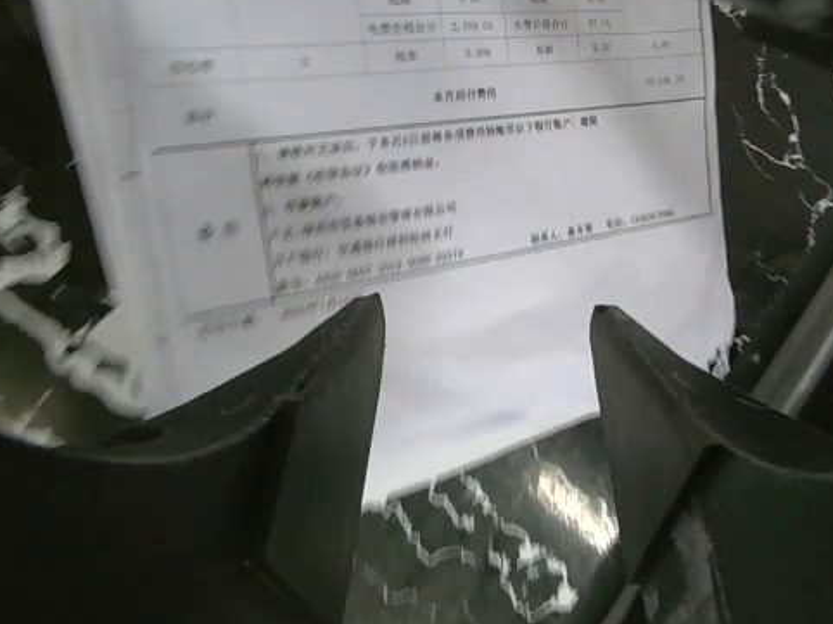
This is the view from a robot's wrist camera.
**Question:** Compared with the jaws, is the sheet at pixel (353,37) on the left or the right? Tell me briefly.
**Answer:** It's left for the sheet.

